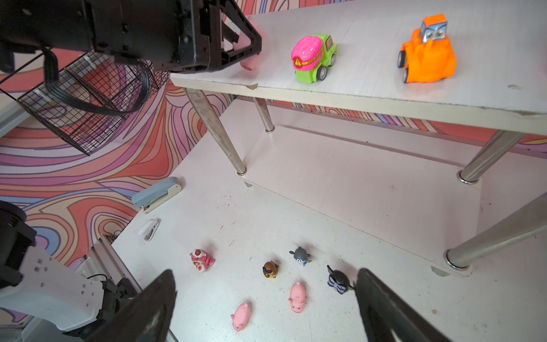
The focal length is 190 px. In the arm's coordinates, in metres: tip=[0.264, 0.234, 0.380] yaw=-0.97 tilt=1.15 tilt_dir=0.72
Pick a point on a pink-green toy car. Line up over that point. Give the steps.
Pink-green toy car: pixel (314, 58)
Spot straight below the gripper: (313, 321)
Error right in the image ≈ 0.052 m
Error up in the image ≈ 0.174 m
Image right, in the arm's axes = (cos(yaw), sin(yaw)) = (cos(-0.97), sin(-0.97)) = (0.565, -0.825)
Image up, in the arm's axes = (-sin(yaw), cos(yaw)) = (0.825, 0.565)
Move = error right * image right + error up * image up = 0.052 * (0.565, -0.825) + 0.174 * (0.825, 0.565) = (0.173, 0.055) m
New position = tip + move = (0.264, 0.234) + (0.173, 0.055) = (0.437, 0.289) m
Distance to move = sqrt(0.173^2 + 0.055^2) = 0.182 m
Lined up before moving (within 0.02 m)? 0.182 >= 0.02, so no
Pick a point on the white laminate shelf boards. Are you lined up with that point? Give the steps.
White laminate shelf boards: pixel (369, 35)
Spot straight below the gripper: (313, 321)
Error right in the image ≈ 0.126 m
Error up in the image ≈ 0.241 m
Image right, in the arm's axes = (cos(yaw), sin(yaw)) = (cos(-0.97), sin(-0.97)) = (0.565, -0.825)
Image up, in the arm's axes = (-sin(yaw), cos(yaw)) = (0.825, 0.565)
Move = error right * image right + error up * image up = 0.126 * (0.565, -0.825) + 0.241 * (0.825, 0.565) = (0.270, 0.032) m
New position = tip + move = (0.264, 0.234) + (0.270, 0.032) = (0.534, 0.266) m
Distance to move = sqrt(0.270^2 + 0.032^2) = 0.272 m
Lined up (within 0.02 m)? 0.272 >= 0.02, so no
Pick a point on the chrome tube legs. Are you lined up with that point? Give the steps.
Chrome tube legs: pixel (216, 133)
Spot straight below the gripper: (313, 321)
Error right in the image ≈ -0.153 m
Error up in the image ≈ 0.307 m
Image right, in the arm's axes = (cos(yaw), sin(yaw)) = (cos(-0.97), sin(-0.97)) = (0.565, -0.825)
Image up, in the arm's axes = (-sin(yaw), cos(yaw)) = (0.825, 0.565)
Move = error right * image right + error up * image up = -0.153 * (0.565, -0.825) + 0.307 * (0.825, 0.565) = (0.167, 0.300) m
New position = tip + move = (0.264, 0.234) + (0.167, 0.300) = (0.431, 0.534) m
Distance to move = sqrt(0.167^2 + 0.300^2) = 0.343 m
Lined up (within 0.02 m)? 0.343 >= 0.02, so no
